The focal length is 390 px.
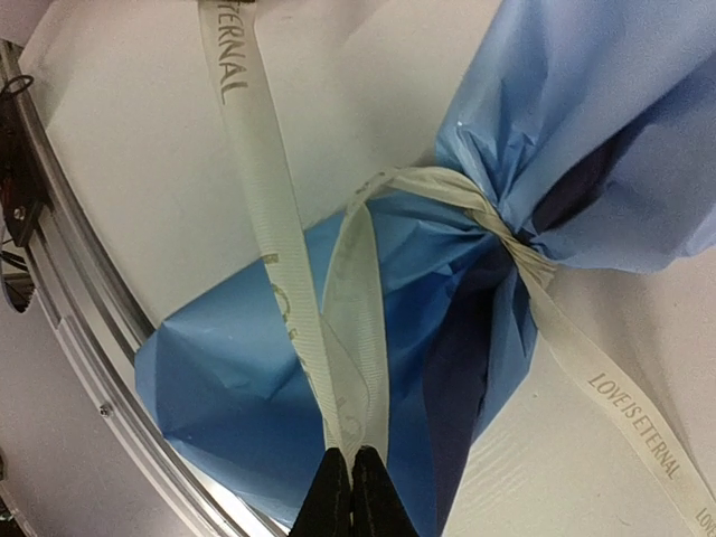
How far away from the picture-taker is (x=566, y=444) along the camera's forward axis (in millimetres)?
172

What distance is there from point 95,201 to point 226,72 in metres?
0.226

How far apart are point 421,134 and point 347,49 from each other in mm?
68

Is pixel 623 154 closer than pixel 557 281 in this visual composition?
Yes

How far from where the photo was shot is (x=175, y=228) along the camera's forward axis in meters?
0.234

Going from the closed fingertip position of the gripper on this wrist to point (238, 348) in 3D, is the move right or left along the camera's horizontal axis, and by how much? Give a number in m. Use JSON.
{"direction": "left", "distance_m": 0.046}

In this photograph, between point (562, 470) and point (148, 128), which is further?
point (148, 128)

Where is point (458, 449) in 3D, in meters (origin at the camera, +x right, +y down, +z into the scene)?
(0.036, 0.060, 0.116)

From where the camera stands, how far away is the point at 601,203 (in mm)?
109

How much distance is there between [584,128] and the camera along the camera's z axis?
94 millimetres

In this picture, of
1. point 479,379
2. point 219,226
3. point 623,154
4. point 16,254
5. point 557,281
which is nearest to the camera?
point 623,154

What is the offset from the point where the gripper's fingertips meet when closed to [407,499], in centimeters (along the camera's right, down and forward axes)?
(1.6, 2.2, 1.3)

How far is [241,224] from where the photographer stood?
219 millimetres

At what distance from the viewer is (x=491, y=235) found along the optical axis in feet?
0.438

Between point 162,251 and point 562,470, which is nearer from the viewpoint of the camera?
point 562,470

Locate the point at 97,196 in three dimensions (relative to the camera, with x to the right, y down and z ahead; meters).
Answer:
(-0.200, -0.058, 0.258)

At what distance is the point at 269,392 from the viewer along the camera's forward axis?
0.155 metres

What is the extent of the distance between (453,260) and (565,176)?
4.9 centimetres

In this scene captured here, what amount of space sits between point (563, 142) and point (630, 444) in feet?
0.570

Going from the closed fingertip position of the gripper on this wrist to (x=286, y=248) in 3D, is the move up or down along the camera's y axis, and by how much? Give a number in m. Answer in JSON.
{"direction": "up", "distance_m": 0.056}

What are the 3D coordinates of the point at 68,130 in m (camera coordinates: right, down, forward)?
(-0.256, -0.126, 0.271)

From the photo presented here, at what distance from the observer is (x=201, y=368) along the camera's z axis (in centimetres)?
14.9

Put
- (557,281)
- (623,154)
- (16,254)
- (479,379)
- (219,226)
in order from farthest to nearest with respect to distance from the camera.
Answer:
(16,254) → (219,226) → (557,281) → (479,379) → (623,154)

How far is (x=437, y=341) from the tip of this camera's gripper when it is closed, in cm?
5.0

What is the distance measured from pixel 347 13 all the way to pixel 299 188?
0.361 feet

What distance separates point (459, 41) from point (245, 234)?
0.532 ft

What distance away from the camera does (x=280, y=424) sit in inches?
5.71
